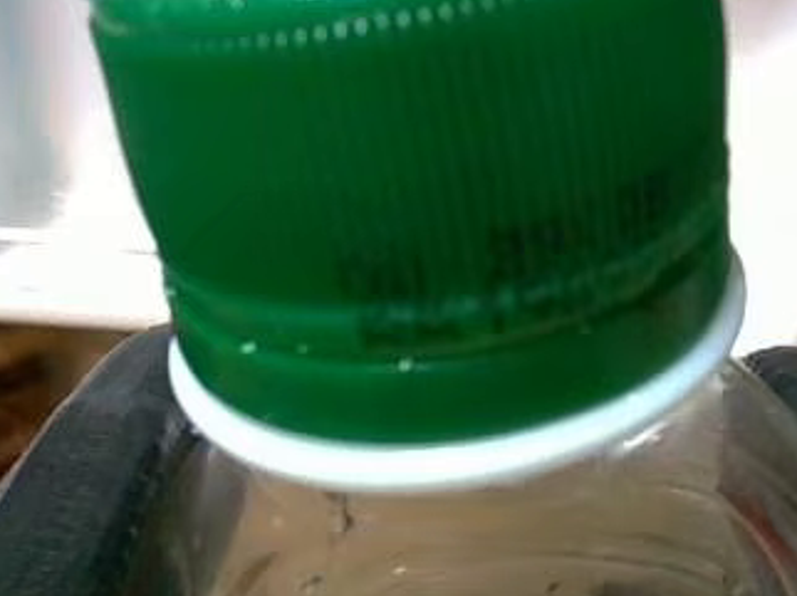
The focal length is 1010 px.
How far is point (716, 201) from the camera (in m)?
0.064
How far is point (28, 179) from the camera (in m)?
0.357
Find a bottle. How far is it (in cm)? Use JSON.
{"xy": [530, 317], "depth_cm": 5.8}
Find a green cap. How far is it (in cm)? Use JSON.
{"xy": [320, 48], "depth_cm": 5.3}
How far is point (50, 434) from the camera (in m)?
0.070
